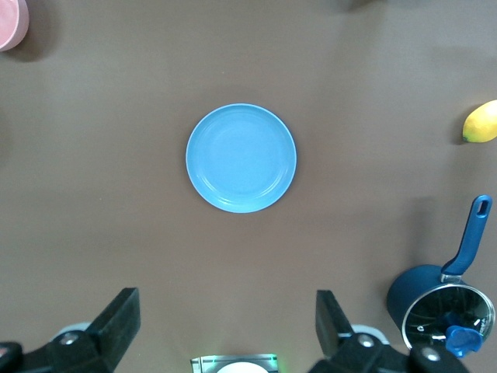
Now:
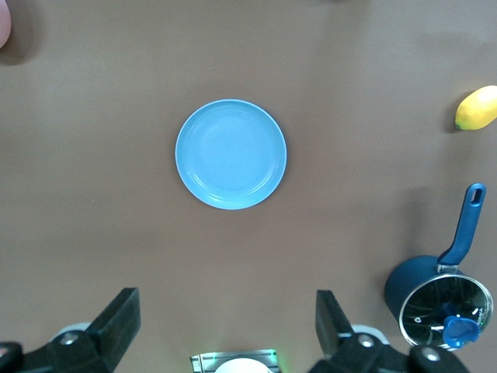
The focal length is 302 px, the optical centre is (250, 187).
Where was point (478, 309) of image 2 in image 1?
[480, 320]
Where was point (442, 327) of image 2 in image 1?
[444, 336]
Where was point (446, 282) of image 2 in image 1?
[450, 292]
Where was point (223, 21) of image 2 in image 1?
[239, 26]
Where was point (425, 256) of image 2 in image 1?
[429, 266]
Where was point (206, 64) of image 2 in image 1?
[220, 68]
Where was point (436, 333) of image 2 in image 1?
[438, 342]
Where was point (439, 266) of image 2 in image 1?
[443, 276]
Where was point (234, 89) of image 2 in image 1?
[247, 94]
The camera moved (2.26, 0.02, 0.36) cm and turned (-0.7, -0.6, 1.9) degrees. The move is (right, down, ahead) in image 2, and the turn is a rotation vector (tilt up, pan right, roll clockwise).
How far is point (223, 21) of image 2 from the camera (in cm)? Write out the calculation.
Same point in image 1: (239, 26)
Lens distortion: small
Corrected for the turn = (239, 26) rotated by (0.7, 0.6, -1.9) degrees = (237, 22)
Shift in x = 237 − 223 = 14 px
Pixels from centre = 237 − 250 = -13 px
Depth = (focal length × move right − pixels from centre × move ahead) ÷ shift = (302 × 2.26 − (-13) × 0.36) ÷ 14 = (682.52 − (-4.68)) ÷ 14 = 687.2 ÷ 14 = 49.1 cm
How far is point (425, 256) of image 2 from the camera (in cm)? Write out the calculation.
Same point in image 1: (429, 266)
Lens distortion: small
Corrected for the turn = (429, 266) rotated by (0.7, 0.6, -1.9) degrees = (435, 257)
Shift in x = 435 − 425 = 10 px
Pixels from centre = 435 − 250 = 185 px
Depth = (focal length × move right − pixels from centre × move ahead) ÷ shift = (302 × 2.26 − 185 × 0.36) ÷ 10 = (682.52 − 66.6) ÷ 10 = 615.92 ÷ 10 = 61.6 cm
